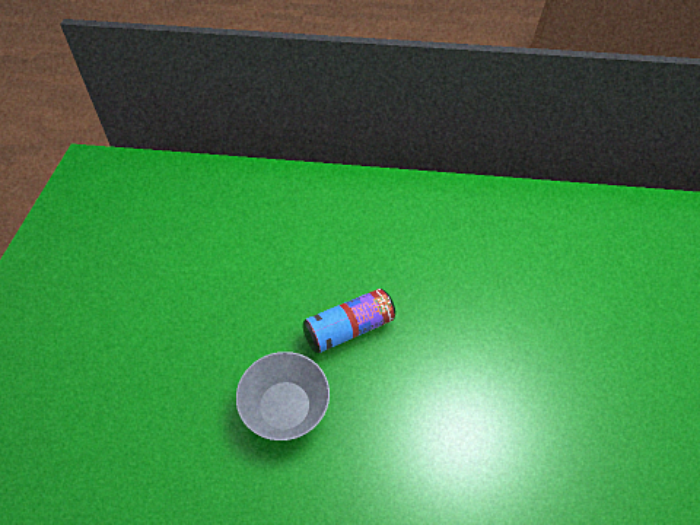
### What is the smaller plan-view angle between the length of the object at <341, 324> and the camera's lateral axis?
around 28°

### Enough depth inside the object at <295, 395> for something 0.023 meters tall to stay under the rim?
yes

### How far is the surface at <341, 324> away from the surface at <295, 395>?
around 0.119 meters

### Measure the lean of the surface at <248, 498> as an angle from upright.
around 90°

